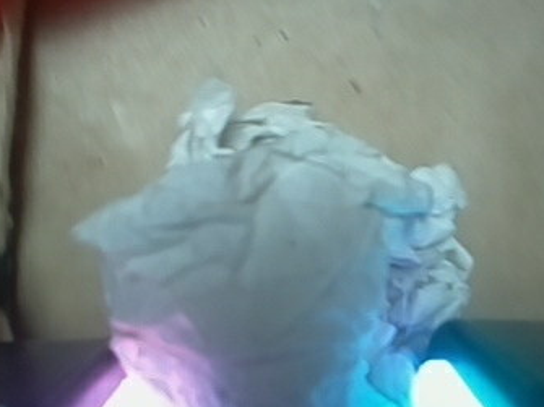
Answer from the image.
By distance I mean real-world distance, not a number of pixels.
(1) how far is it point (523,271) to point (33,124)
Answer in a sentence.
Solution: They're about 0.076 m apart.
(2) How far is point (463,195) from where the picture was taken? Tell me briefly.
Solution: Roughly 0.079 m.
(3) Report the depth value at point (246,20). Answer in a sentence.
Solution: The camera is 0.078 m from point (246,20).
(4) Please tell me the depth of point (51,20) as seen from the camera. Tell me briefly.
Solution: About 0.076 m from the camera.
